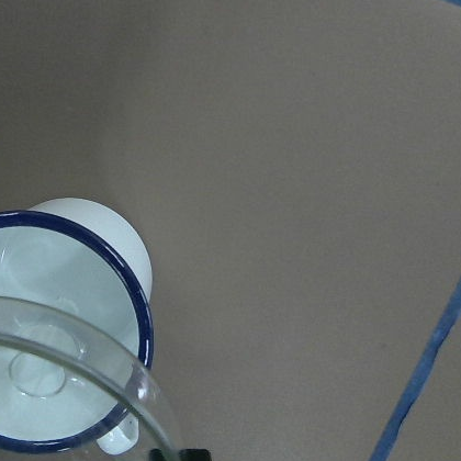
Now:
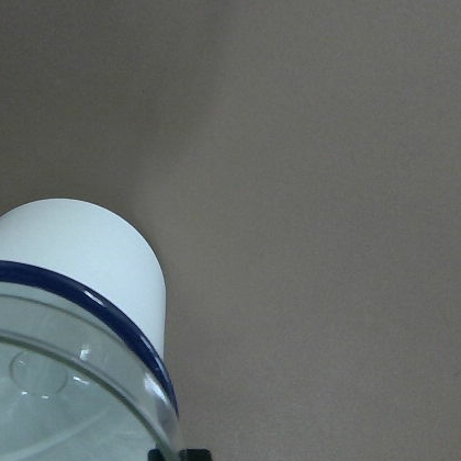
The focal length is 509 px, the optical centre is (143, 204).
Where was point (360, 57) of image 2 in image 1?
[306, 95]
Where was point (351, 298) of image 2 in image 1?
[300, 284]
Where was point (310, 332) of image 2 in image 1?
[267, 311]
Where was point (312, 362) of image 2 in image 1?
[269, 336]
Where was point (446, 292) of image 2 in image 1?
[373, 280]
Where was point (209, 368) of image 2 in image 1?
[186, 341]
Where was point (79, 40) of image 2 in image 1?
[87, 76]
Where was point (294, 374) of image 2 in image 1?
[255, 346]
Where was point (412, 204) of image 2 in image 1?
[346, 210]
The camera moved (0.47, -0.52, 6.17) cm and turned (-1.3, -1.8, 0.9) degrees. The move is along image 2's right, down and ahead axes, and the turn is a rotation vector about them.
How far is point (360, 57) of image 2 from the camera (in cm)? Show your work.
Same point in image 1: (306, 95)
Lens distortion: small
Without the rotation = (306, 95) rotated by (1.3, 1.8, -0.9) degrees = (323, 79)
Shift in x = 323 - 360 = -37 px
Pixels from centre = 323 - 143 = 180 px
Depth = (focal length * move right - pixels from centre * move ahead) / shift = (509 * 0.47 - 180 * 6.17) / (-37) = (239.23 - 1110.6) / (-37) = -871.37 / (-37) = 23.6 cm
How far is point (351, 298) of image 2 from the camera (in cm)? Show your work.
Same point in image 1: (300, 284)
Lens distortion: small
Without the rotation = (300, 284) rotated by (1.3, 1.8, -0.9) degrees = (318, 270)
Shift in x = 318 - 351 = -33 px
Pixels from centre = 318 - 143 = 175 px
Depth = (focal length * move right - pixels from centre * move ahead) / shift = (509 * 0.47 - 175 * 6.17) / (-33) = (239.23 - 1079.75) / (-33) = -840.52 / (-33) = 25.5 cm
